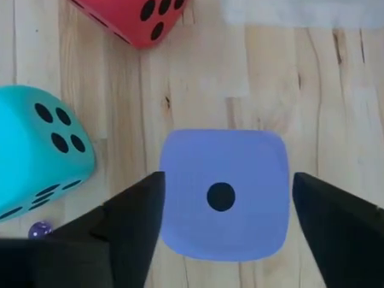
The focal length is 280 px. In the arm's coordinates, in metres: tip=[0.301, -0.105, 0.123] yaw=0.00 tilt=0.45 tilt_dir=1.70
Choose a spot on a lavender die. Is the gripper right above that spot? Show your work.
Lavender die: pixel (224, 193)
Spot straight below the gripper: (227, 175)
Gap right in the picture ≈ -0.002 m
Gap up in the picture ≈ -0.011 m
Picture right, in the arm's axes = (cos(yaw), sin(yaw)) = (cos(0.00), sin(0.00)) = (1.000, 0.000)
Picture up, in the arm's axes = (-sin(yaw), cos(yaw)) = (0.000, 1.000)
Move = gap right × picture right + gap up × picture up = -0.002 × (1.000, 0.000) + (-0.011) × (0.000, 1.000) = (-0.002, -0.011) m
Goal = tip + move = (0.301, -0.105) + (-0.002, -0.011) = (0.299, -0.116) m
Length of the move = √((-0.002)² + (-0.011)²) = 0.011 m
Lined up (within 0.02 m)? 0.011 < 0.02, so yes
